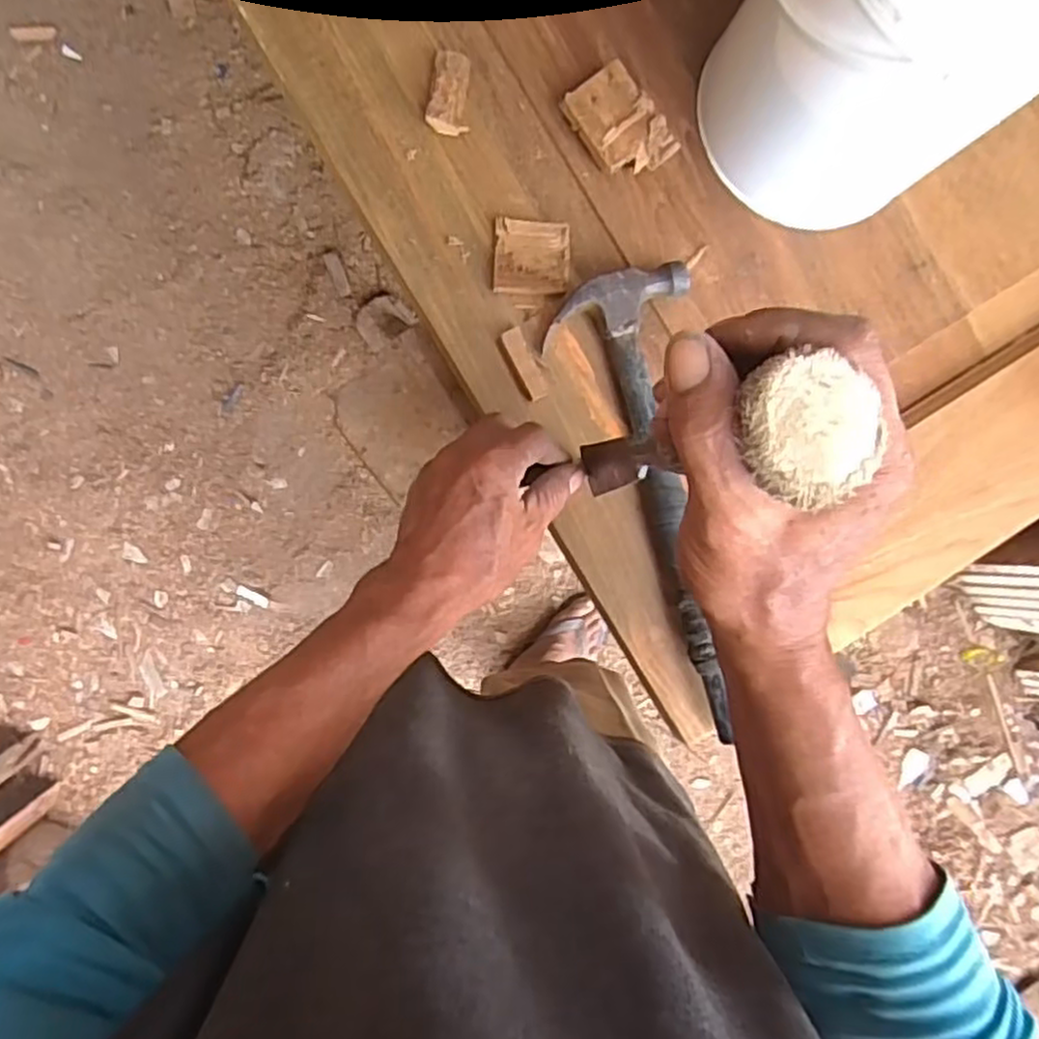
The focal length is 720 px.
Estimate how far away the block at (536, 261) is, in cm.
51.2
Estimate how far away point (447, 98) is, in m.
0.505
